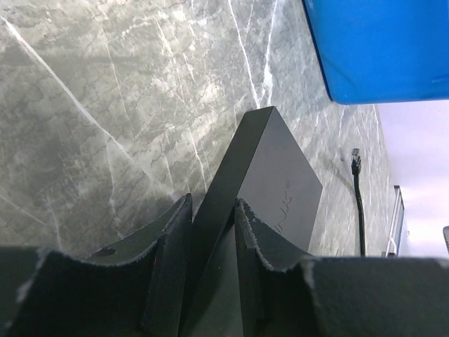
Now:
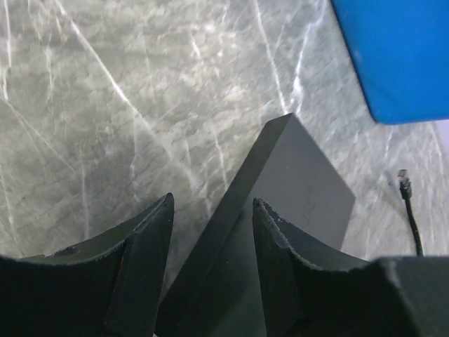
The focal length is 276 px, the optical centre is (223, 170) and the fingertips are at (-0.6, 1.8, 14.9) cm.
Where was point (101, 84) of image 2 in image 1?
[61, 107]
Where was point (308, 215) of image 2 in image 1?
[285, 209]
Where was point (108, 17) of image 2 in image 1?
[56, 12]
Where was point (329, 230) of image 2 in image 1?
[302, 221]
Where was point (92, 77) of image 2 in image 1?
[49, 99]
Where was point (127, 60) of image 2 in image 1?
[88, 69]
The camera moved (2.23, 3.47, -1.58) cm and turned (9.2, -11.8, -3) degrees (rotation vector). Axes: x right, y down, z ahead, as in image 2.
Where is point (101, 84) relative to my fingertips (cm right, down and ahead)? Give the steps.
In image 1: (61, 107)
Lens distortion: small
Corrected for the turn = (61, 107) rotated by (-9.2, 11.8, 3) degrees = (135, 150)
Disparity in y = 150 - 84 = 66 px
Pixels from centre = 150 - 170 = -20 px
Depth = (focal length × move down - pixels from centre × move ahead) / disparity = (276 × 3.47 - (-20) × (-1.58)) / 66 = (957.72 - 31.6) / 66 = 926.12 / 66 = 14.0 cm
Right of the camera = (x - centre x) × depth / focal length = (101 - 223) × 14.0 / 276 = -6.2 cm
Down from the camera = (y - centre y) × depth / focal length = (84 - 170) × 14.0 / 276 = -4.4 cm
From the fingertips = (right, down, depth) - fingertips = (-6.2, -4.4, 14.0) - (-0.6, 1.8, 14.9) = (-5.6, -6.2, -0.9) cm
Between the fingers? no
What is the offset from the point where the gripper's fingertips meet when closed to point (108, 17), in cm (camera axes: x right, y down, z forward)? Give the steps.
In image 1: (56, 12)
Lens distortion: small
Corrected for the turn = (56, 12) rotated by (-9.2, 11.8, 3) degrees = (140, 71)
Disparity in y = 71 - 17 = 54 px
Pixels from centre = 71 - 170 = -99 px
Depth = (focal length × move down - pixels from centre × move ahead) / disparity = (276 × 3.47 - (-99) × (-1.58)) / 54 = (957.72 - 156.42) / 54 = 801.3 / 54 = 14.8 cm
Right of the camera = (x - centre x) × depth / focal length = (108 - 223) × 14.8 / 276 = -6.2 cm
Down from the camera = (y - centre y) × depth / focal length = (17 - 170) × 14.8 / 276 = -8.2 cm
From the fingertips = (right, down, depth) - fingertips = (-6.2, -8.2, 14.8) - (-0.6, 1.8, 14.9) = (-5.6, -10.0, -0.1) cm
Between the fingers? no
